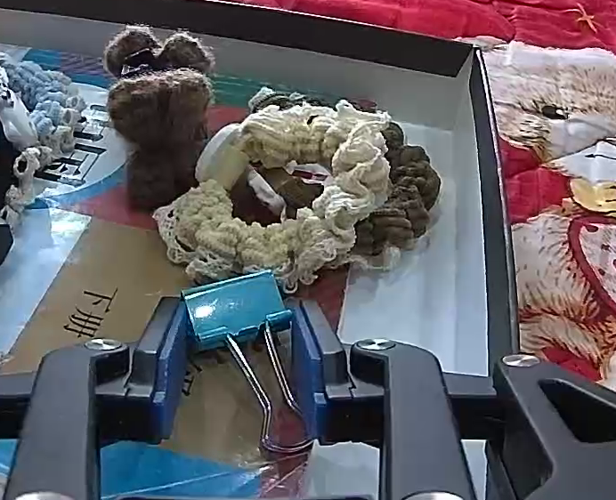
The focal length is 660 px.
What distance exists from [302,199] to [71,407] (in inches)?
5.15

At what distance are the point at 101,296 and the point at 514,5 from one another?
1.059ft

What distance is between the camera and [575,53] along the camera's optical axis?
332mm

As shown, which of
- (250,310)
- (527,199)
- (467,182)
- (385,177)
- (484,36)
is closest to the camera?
(250,310)

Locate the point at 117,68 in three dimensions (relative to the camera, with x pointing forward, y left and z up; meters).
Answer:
(0.216, 0.065, 0.062)

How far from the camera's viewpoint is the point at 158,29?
26.7 cm

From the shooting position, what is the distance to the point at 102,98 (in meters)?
0.25

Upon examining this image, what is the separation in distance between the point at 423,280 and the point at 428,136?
0.08 metres

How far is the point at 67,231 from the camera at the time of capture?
20.3 cm

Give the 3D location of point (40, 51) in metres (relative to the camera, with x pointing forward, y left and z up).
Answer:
(0.274, 0.121, 0.089)

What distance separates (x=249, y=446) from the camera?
0.16 meters

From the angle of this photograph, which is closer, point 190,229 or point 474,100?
point 190,229

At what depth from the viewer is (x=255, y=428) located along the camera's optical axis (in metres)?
0.16

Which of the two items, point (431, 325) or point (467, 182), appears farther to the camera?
point (467, 182)

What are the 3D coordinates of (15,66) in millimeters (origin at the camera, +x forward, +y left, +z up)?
(238, 116, 71)

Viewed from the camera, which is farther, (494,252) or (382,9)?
(382,9)

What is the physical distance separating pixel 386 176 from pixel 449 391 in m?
0.10

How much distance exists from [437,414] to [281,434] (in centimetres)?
8.5

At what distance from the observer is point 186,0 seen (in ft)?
0.85

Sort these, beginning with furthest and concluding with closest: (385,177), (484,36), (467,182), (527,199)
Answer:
(484,36), (527,199), (467,182), (385,177)

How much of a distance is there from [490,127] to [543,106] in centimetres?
10.4

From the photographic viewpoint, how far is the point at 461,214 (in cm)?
21.8

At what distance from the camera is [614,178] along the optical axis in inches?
10.29
